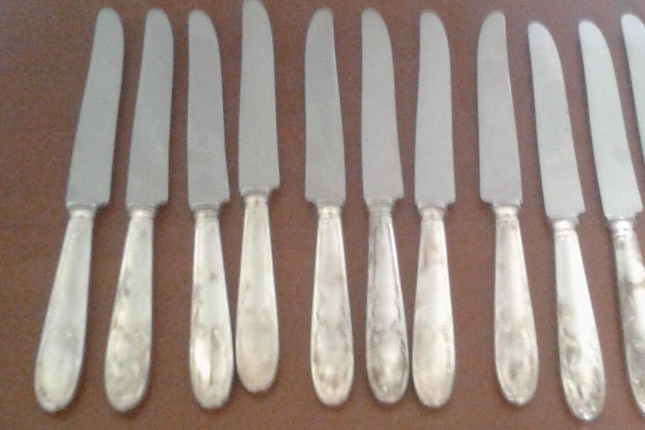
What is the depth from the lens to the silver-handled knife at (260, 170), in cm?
62.9
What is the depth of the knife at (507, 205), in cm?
63.0
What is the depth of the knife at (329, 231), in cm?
62.7
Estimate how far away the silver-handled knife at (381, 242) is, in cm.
62.8
